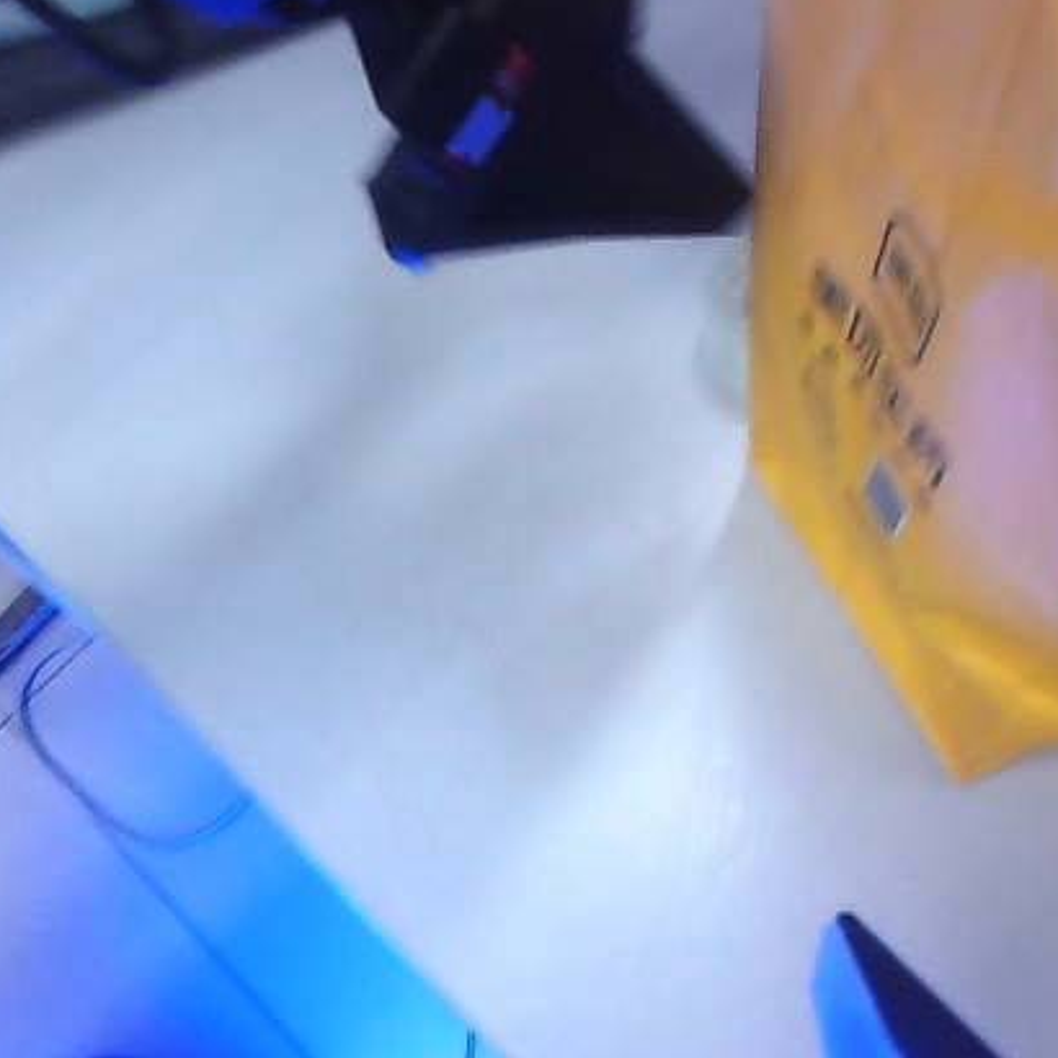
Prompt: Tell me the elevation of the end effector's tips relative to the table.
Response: 6.8 inches.

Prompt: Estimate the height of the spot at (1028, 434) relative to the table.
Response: 4.7 inches.

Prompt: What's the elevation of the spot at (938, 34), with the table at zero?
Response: 6.3 inches.

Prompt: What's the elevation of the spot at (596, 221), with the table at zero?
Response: 4.1 inches.

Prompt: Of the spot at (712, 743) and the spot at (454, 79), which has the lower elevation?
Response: The spot at (712, 743).

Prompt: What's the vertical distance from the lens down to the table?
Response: 10.6 inches.

